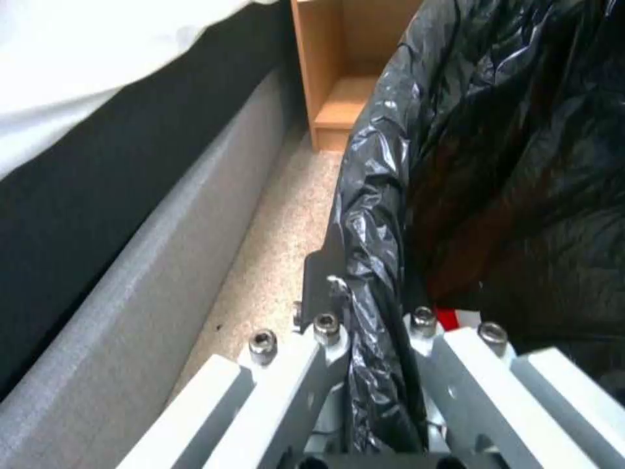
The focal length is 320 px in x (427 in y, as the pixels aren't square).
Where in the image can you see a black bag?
(383,196)

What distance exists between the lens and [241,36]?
527 millimetres

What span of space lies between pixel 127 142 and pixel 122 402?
9.63 inches

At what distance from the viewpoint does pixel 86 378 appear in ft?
1.143

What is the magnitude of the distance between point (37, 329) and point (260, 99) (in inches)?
17.59

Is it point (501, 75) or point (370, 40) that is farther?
point (370, 40)

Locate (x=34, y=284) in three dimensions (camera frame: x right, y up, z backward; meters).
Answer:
(-0.280, -0.036, -0.316)

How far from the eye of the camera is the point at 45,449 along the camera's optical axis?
32.1 cm

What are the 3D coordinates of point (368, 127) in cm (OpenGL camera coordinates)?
(2.7, 4.0, -15.1)

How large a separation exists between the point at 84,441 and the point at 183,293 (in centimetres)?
17.7

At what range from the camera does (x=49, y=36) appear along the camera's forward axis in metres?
0.283

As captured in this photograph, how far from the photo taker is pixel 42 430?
31.6cm

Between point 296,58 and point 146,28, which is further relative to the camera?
point 296,58

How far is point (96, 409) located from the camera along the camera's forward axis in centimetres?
36.5

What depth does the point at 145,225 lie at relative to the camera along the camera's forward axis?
0.421 metres

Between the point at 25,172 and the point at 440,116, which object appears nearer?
the point at 440,116

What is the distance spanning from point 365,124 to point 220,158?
0.412 m

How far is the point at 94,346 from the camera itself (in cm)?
35.3
